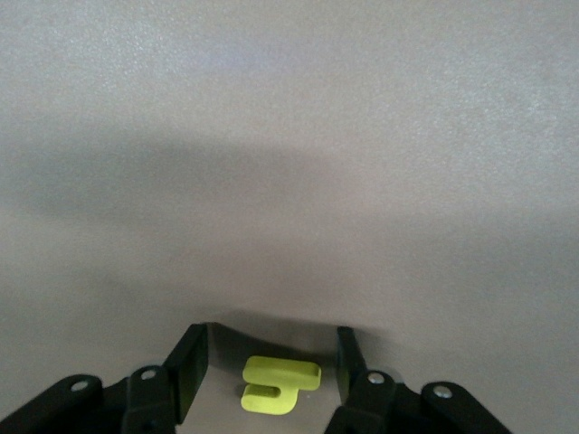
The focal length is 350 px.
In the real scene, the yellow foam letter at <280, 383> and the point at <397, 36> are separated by 143 mm, point to point.
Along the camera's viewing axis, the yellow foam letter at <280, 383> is 147 mm out.
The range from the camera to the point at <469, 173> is 132 mm.
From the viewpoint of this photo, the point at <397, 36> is 124 mm away.
